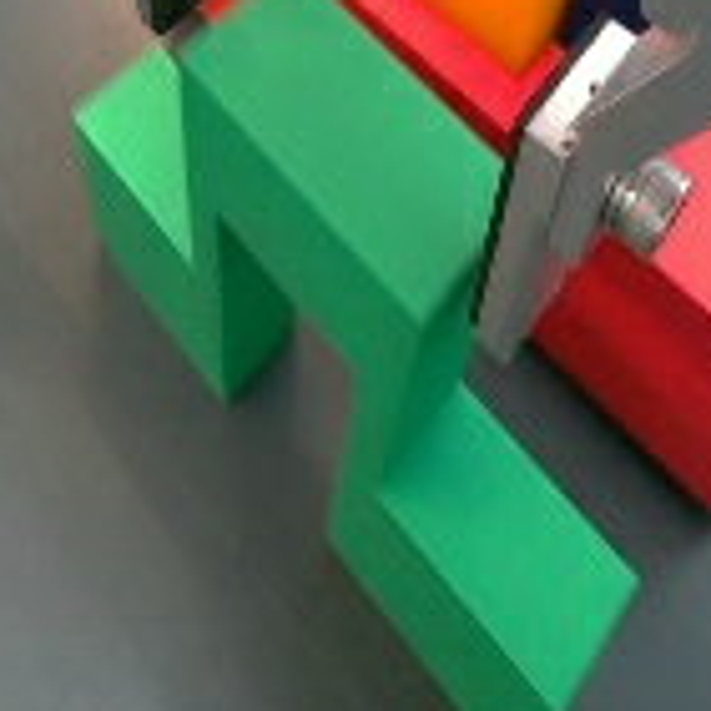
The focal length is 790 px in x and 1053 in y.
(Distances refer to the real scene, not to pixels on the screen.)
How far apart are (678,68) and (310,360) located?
6.05 inches

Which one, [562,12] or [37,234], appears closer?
[562,12]

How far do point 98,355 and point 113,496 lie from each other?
3.4 centimetres

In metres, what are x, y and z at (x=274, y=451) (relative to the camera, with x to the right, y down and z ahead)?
(-0.023, 0.020, 0.224)

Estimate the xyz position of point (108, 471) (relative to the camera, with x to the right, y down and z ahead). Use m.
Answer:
(-0.069, 0.024, 0.216)

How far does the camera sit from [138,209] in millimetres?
199

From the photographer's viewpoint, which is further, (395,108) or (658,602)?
(658,602)

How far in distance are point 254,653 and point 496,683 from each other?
6.2cm

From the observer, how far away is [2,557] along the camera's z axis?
8.03 inches

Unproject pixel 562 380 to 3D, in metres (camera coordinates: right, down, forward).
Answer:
(0.062, 0.005, 0.243)

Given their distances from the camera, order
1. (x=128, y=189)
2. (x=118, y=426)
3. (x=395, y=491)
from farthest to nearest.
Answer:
(x=118, y=426) → (x=128, y=189) → (x=395, y=491)

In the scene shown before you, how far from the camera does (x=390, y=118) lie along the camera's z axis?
142 mm

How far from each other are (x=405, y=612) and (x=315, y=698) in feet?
0.094

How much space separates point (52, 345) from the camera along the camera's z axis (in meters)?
0.228

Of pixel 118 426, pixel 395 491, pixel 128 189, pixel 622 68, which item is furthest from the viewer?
pixel 118 426

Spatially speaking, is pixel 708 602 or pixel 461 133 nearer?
pixel 461 133

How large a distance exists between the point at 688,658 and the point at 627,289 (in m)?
0.076

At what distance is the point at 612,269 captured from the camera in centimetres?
20.4

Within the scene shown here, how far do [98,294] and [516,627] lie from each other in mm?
142

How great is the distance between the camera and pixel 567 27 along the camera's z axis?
218 millimetres

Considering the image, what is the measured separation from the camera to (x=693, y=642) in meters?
0.219

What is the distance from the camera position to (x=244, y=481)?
22.0cm

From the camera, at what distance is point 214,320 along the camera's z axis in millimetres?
199
